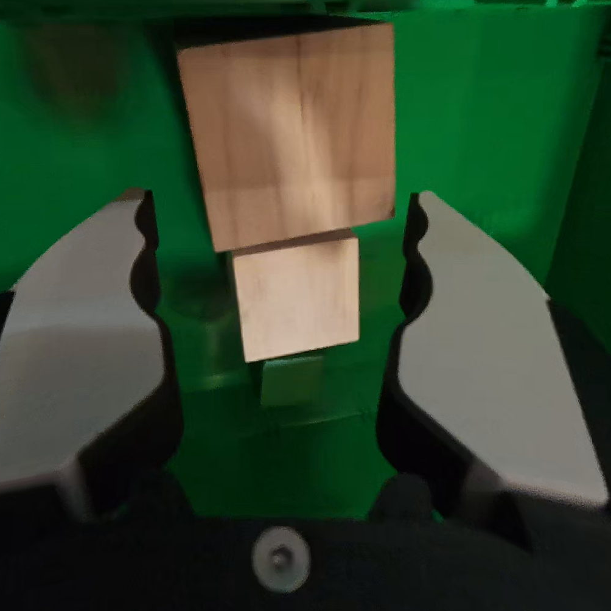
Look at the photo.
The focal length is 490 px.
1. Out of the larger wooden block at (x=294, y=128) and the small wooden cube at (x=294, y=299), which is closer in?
the larger wooden block
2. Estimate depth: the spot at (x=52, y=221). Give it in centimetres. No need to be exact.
roughly 16 centimetres
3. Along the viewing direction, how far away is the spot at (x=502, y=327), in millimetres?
roughly 88 millimetres
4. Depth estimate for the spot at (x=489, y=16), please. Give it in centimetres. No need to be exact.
roughly 16 centimetres
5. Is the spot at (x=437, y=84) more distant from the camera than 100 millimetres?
yes
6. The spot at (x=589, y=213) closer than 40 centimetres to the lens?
yes
